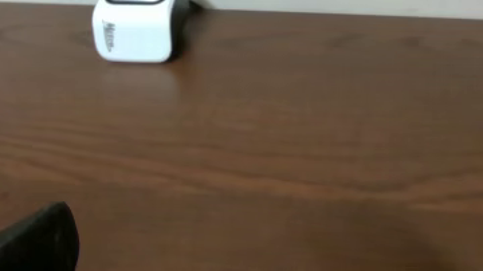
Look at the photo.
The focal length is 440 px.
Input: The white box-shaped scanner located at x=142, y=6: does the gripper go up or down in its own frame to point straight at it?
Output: down
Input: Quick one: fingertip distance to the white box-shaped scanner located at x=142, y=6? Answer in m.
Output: approx 0.420 meters
